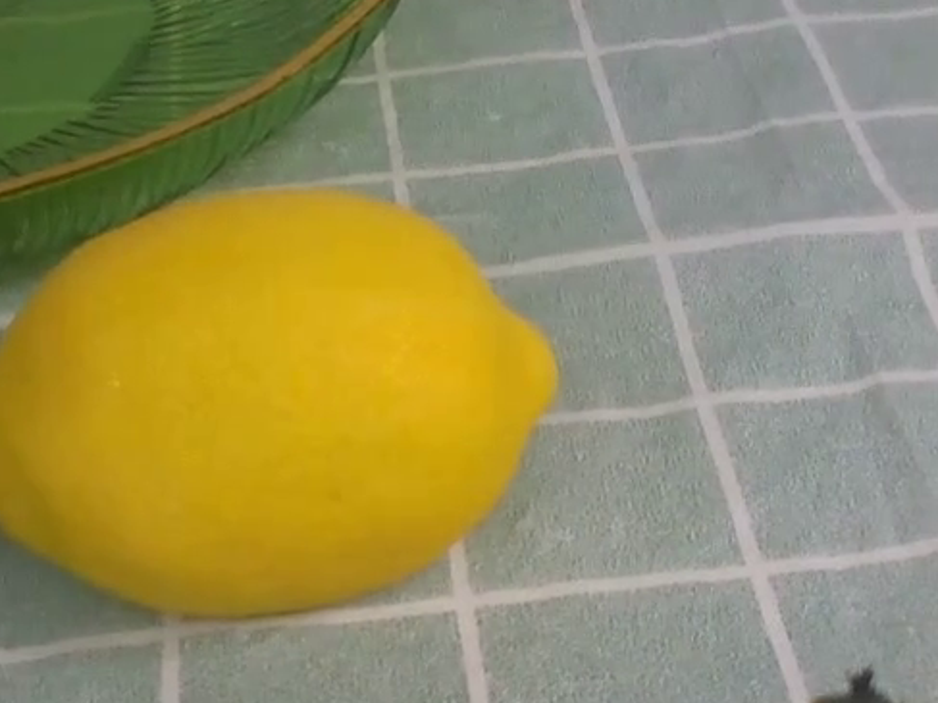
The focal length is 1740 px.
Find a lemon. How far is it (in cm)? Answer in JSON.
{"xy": [260, 403], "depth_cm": 24.9}
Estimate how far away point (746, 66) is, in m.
0.393
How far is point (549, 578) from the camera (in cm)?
28.8
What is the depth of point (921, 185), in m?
0.356
